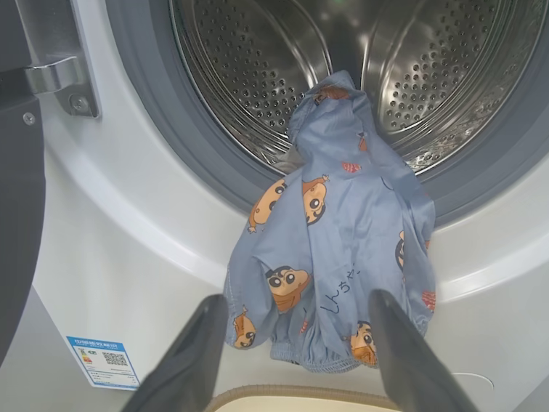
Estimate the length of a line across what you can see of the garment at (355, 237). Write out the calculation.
Actual span ≈ 15.5 cm
Endpoints: (261, 196), (432, 271)
Apparent span = sqrt((432 - 261)^2 + (271 - 196)^2) = 187 px
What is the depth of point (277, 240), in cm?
25.6
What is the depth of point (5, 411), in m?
0.432
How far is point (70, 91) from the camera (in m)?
0.235
